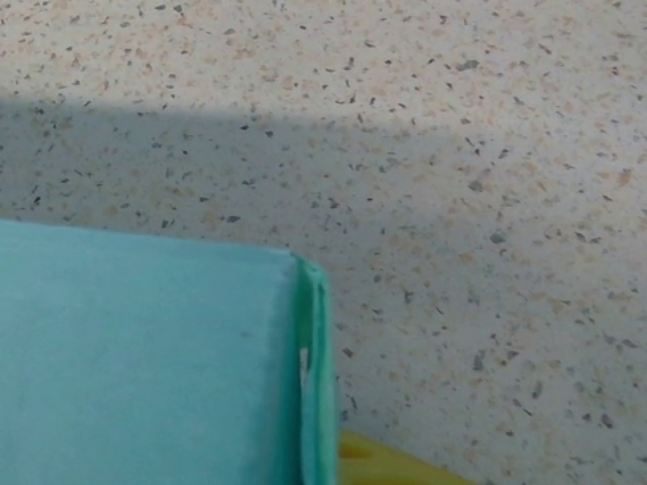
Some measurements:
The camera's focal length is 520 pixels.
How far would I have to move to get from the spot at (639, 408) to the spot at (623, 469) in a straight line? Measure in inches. about 0.6 inches
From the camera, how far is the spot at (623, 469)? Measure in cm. about 13.2 centimeters
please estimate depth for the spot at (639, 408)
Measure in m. about 0.137 meters
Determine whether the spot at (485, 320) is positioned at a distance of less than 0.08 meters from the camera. no
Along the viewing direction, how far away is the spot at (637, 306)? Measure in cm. about 14.7 centimeters
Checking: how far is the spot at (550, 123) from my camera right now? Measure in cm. about 16.8 centimeters
